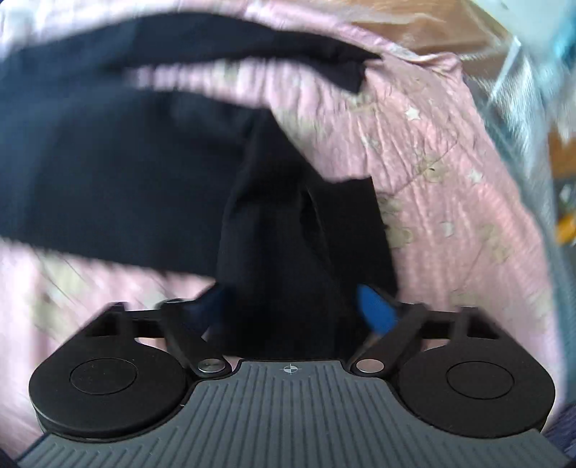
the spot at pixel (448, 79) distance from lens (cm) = 48.5
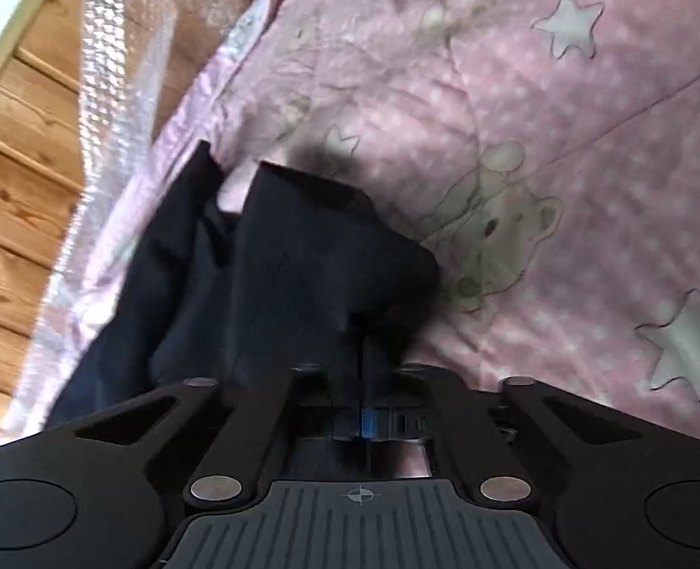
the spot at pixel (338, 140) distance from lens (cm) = 24.9
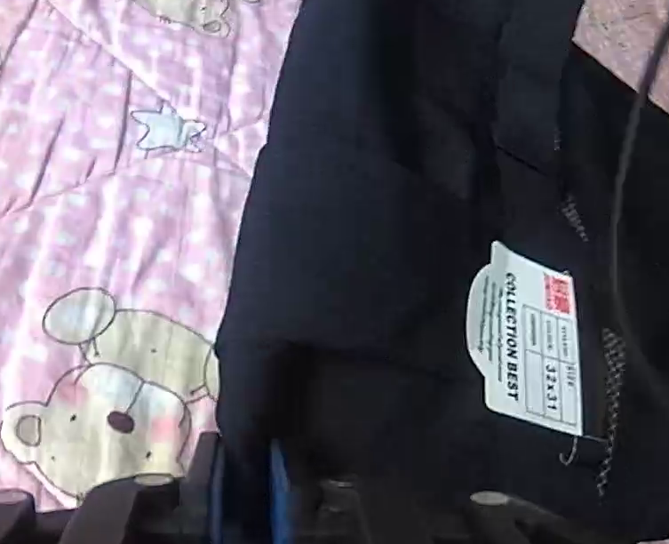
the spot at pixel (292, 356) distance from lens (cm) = 16.5
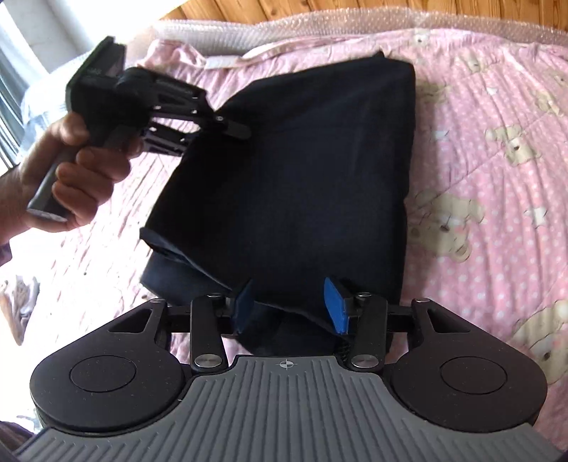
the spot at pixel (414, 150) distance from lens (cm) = 17.6
